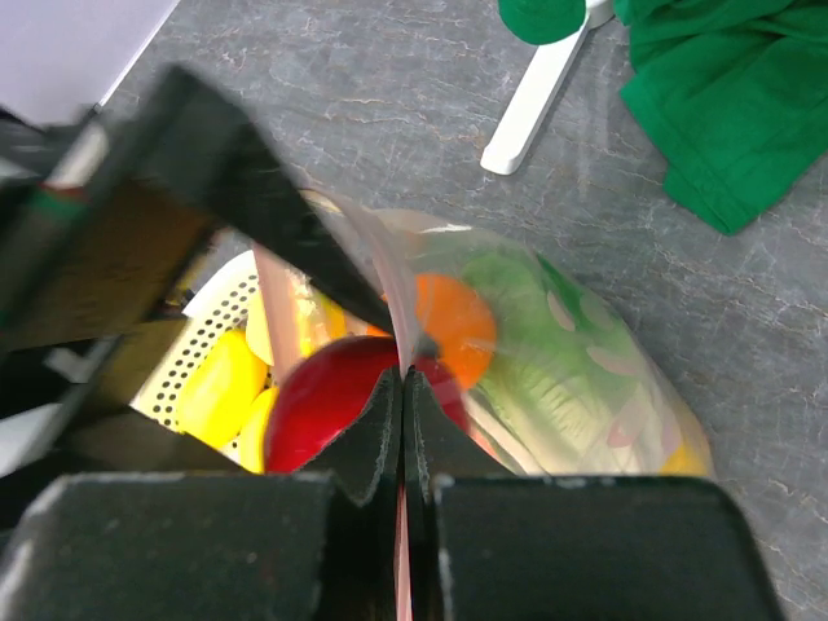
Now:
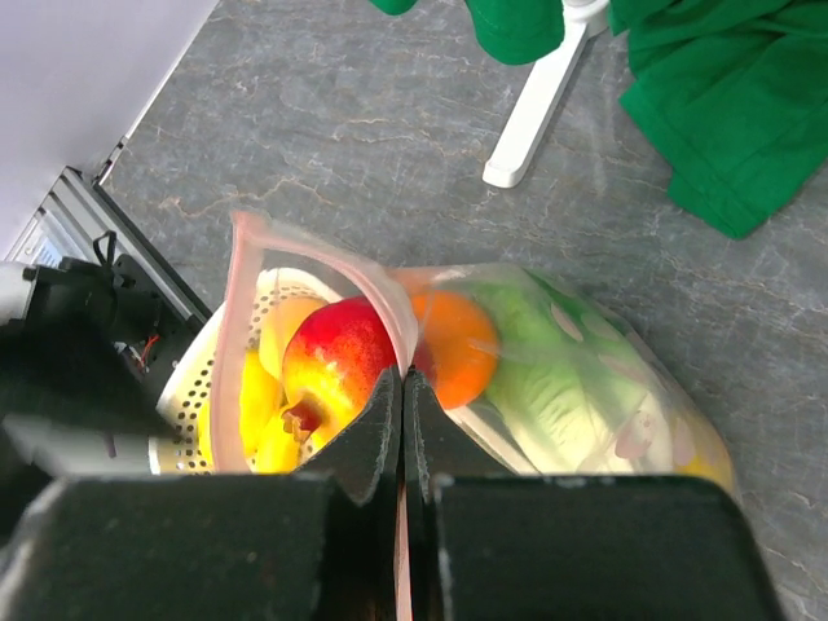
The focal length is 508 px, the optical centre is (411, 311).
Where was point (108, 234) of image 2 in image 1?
hidden
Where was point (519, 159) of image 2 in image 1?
[518, 146]
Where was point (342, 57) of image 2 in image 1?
[336, 33]
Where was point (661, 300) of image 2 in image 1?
[653, 292]
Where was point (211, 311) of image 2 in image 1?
[191, 289]
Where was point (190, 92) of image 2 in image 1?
[173, 61]
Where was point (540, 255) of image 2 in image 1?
[535, 243]
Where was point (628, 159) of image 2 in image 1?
[625, 152]
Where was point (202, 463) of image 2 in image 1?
hidden
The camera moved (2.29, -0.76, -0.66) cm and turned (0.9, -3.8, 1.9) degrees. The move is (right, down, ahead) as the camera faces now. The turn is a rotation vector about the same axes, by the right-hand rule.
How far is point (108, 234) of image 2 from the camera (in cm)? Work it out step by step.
In image 1: hidden, so can't triangulate
Depth by eye ≈ 66.5 cm
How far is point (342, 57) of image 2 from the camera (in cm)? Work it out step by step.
In image 1: (336, 33)
Lens distortion: small
Without the rotation = (336, 33) rotated by (-0.9, 3.8, -1.9) degrees = (362, 48)
Shift in x = 362 - 342 = 20 px
Pixels from centre = 362 - 411 = -49 px
Depth = (focal length * move right - pixels from centre * move ahead) / shift = (508 * 2.29 - (-49) * (-0.66)) / 20 = (1163.32 - 32.34) / 20 = 1130.98 / 20 = 56.5 cm
